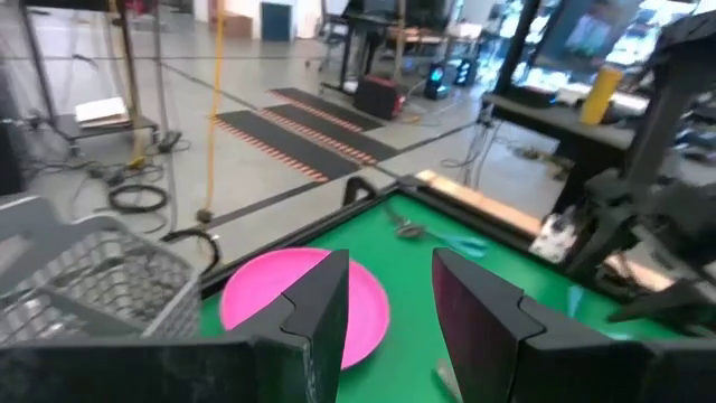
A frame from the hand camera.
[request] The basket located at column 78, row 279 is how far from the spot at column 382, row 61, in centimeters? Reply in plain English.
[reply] The distance from the spot at column 382, row 61 to the basket located at column 78, row 279 is 448.2 centimeters.
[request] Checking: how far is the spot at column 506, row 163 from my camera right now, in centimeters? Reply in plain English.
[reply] In this image, the depth of the spot at column 506, row 163 is roughly 337.2 centimeters.
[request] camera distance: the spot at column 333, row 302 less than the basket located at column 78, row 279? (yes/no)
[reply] yes
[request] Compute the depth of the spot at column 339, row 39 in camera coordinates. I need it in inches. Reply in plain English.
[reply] The range from the camera to the spot at column 339, row 39 is 186.8 inches.
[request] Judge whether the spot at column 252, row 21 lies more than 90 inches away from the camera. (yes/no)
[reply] yes
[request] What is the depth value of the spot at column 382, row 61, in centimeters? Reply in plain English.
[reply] From the lens, the spot at column 382, row 61 is about 436.1 centimeters away.
